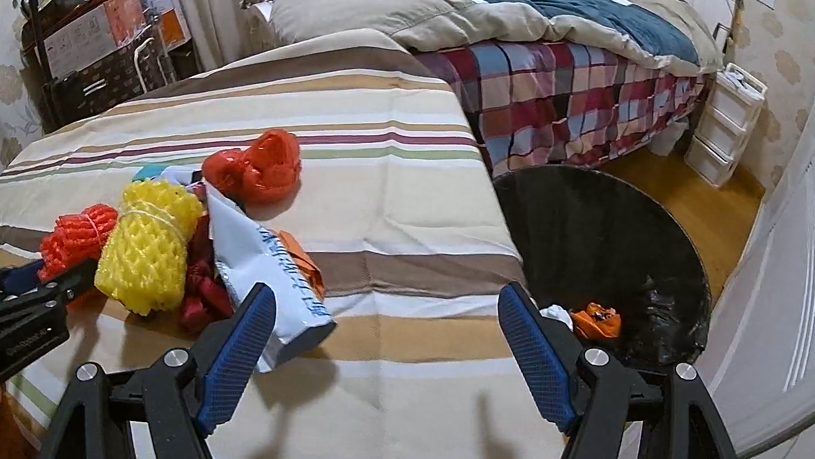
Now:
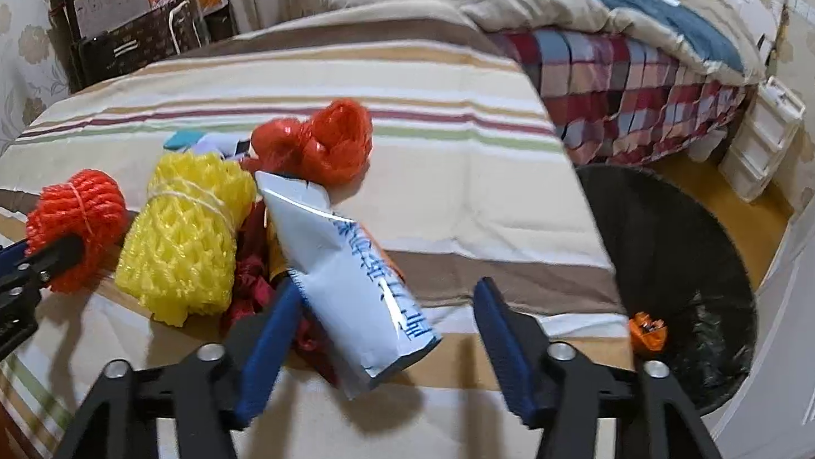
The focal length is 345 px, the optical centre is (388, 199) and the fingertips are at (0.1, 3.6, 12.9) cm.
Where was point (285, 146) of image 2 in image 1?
[228, 172]
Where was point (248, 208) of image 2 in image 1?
[195, 222]
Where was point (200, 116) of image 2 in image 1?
[163, 151]
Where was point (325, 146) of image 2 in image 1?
[259, 170]
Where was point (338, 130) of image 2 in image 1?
[268, 156]
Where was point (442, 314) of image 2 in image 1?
[354, 301]
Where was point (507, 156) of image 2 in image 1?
[422, 166]
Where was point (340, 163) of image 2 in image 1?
[272, 183]
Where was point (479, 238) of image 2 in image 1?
[388, 237]
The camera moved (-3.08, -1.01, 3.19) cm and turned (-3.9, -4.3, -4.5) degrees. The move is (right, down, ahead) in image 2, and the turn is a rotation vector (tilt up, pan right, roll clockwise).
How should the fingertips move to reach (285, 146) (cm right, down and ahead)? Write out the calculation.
In image 1: (228, 172)
Lens distortion: too large to triangulate
Depth ~ 18.7 cm
Right of the camera ~ -5.8 cm
Down from the camera ~ -3.0 cm
Offset = (right, down, depth) - fingertips = (-5.8, -3.0, 18.7) - (0.1, 3.6, 12.9) = (-5.9, -6.6, 5.8) cm
Between the fingers? no
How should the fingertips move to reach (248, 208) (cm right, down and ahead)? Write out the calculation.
In image 1: (195, 222)
Lens distortion: too large to triangulate
Depth ~ 13.7 cm
Right of the camera ~ -5.9 cm
Down from the camera ~ 0.4 cm
Offset = (right, down, depth) - fingertips = (-5.9, 0.4, 13.7) - (0.1, 3.6, 12.9) = (-6.0, -3.2, 0.8) cm
Between the fingers? no
